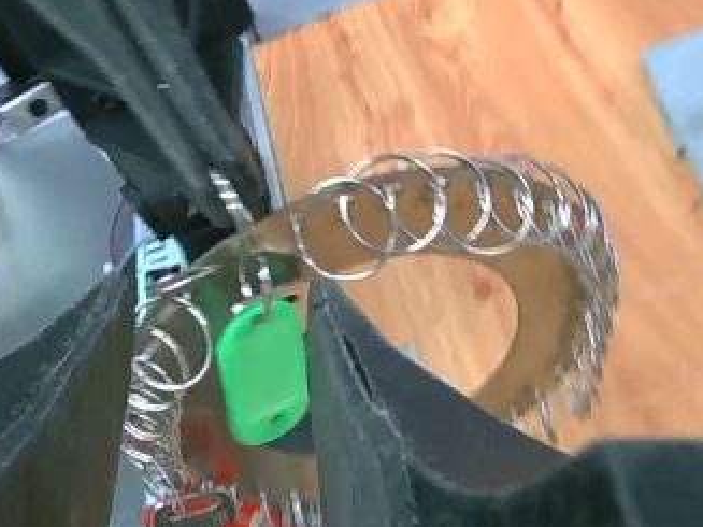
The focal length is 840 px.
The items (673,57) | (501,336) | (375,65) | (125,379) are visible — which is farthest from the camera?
(375,65)

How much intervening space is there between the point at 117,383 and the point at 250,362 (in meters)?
0.066

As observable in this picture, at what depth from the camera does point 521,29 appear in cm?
68.4

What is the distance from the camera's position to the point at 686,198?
0.550m

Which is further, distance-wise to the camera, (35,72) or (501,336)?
(501,336)

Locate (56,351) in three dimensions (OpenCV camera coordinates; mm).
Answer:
(-37, 11, 104)

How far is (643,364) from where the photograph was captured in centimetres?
49.9

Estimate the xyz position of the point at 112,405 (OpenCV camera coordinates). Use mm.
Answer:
(-36, 21, 124)

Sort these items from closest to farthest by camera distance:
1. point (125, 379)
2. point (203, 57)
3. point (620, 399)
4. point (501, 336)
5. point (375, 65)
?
point (125, 379) → point (203, 57) → point (620, 399) → point (501, 336) → point (375, 65)

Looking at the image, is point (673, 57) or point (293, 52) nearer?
point (673, 57)

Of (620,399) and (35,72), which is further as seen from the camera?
(620,399)

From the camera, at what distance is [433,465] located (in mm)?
73

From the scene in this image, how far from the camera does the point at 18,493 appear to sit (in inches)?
2.94

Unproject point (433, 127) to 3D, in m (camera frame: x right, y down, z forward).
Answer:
(0.062, -0.105, 0.652)

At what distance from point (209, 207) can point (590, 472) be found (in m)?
0.147

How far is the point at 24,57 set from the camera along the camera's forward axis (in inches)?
8.45

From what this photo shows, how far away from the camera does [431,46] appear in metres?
0.707

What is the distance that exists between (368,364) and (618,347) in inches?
17.03

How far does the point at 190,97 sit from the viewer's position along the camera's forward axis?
0.175 m

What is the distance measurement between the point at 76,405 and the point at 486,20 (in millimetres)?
659

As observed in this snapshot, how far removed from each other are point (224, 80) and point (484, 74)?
481 millimetres

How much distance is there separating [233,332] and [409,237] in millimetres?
45

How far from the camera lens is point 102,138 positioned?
0.720ft
